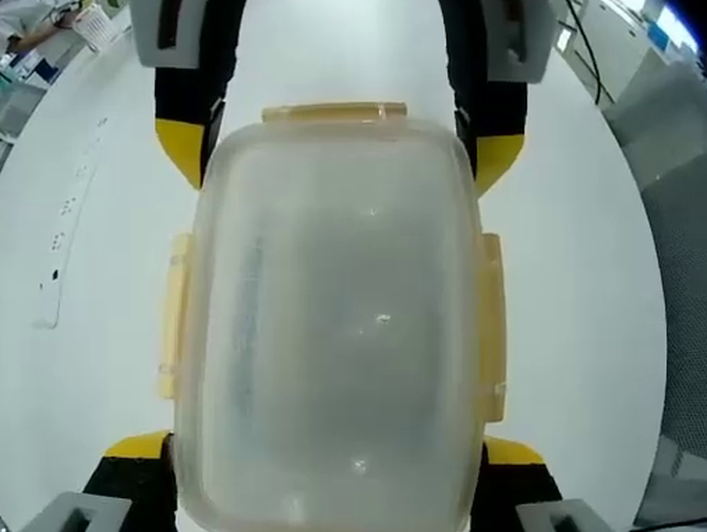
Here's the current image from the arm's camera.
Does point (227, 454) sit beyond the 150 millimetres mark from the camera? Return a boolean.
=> False
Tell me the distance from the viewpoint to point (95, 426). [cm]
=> Roughly 14.1 centimetres from the viewpoint.
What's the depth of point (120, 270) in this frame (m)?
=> The camera is 0.178 metres from point (120, 270).
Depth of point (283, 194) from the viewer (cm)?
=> It's about 13.1 centimetres away.
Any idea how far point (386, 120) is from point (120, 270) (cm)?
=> Best guess: 21.3 centimetres.
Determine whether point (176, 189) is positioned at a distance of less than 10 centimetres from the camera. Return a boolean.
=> False
